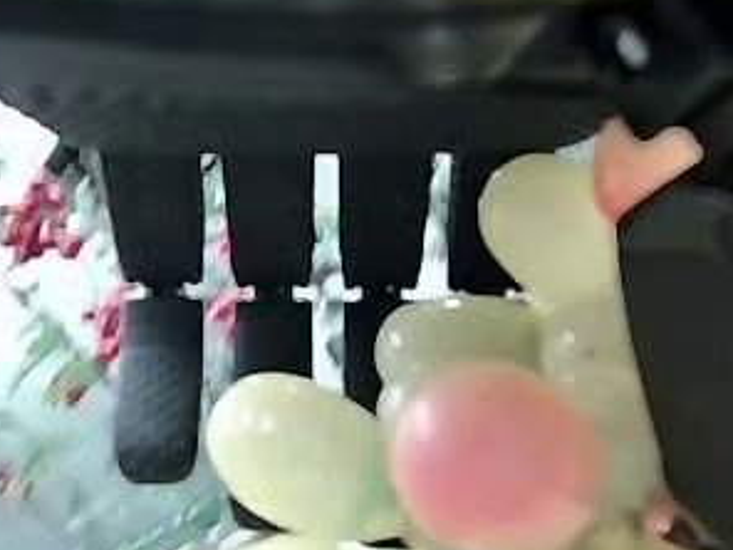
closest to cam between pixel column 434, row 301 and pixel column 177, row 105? Pixel column 177, row 105
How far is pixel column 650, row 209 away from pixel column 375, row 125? 3 centimeters
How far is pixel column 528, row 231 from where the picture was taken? 11 centimeters
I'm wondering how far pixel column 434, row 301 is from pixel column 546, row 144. 3 centimeters
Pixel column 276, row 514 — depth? 9 centimeters
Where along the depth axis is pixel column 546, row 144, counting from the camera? 9 centimeters
